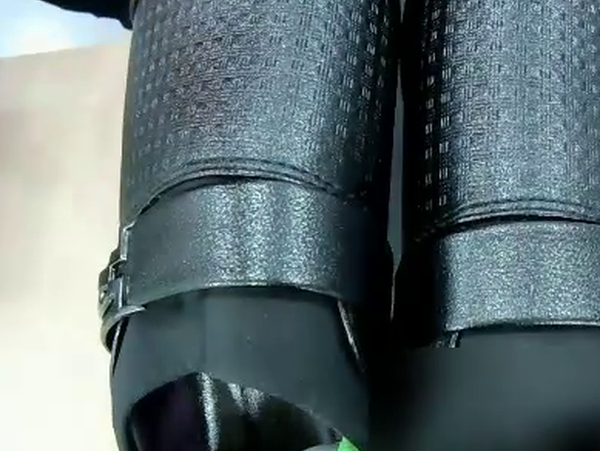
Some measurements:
Q1. What's the range from the camera to the surface at (293,238)?
a. 0.08 m
b. 0.11 m
A1. b

Q2. What's the range from the camera to the surface at (255,73)?
a. 0.12 m
b. 0.06 m
c. 0.03 m
A2. a

Q3. What's the range from the camera to the surface at (233,230)?
a. 0.11 m
b. 0.06 m
A3. a

Q4. What's the range from the camera to the surface at (347,204)?
a. 0.22 m
b. 0.12 m
c. 0.07 m
d. 0.04 m
A4. b

